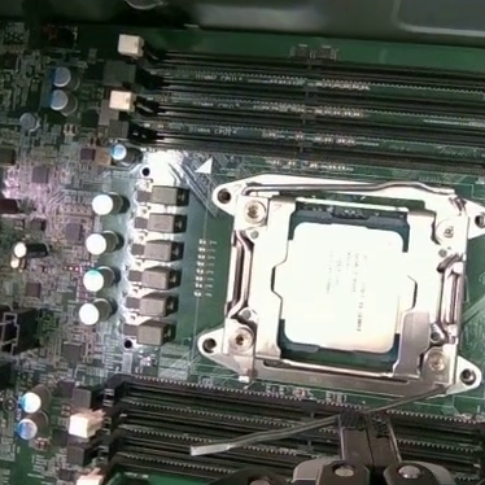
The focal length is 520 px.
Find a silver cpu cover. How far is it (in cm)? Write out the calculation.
Pixel: (346, 292)
Edges: (229, 273), (463, 294)
Apparent span = sqrt((463 - 229)**2 + (294 - 273)**2) = 235 px
Real span ~ 8.3 cm
Distance from the camera = focal length * real span / apparent span = 520 * 8.3 / 235 = 18.4 cm
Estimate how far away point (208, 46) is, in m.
0.20
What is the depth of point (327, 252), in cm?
18.2
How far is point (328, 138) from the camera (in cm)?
18.9
